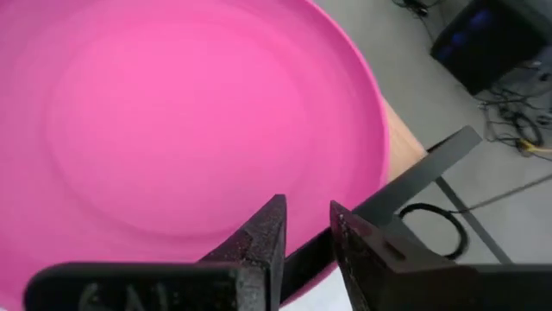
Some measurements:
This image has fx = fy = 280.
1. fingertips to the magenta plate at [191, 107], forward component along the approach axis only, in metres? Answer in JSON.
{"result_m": 0.084}
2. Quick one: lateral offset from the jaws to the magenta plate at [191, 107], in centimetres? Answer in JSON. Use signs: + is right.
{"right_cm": -6.7}
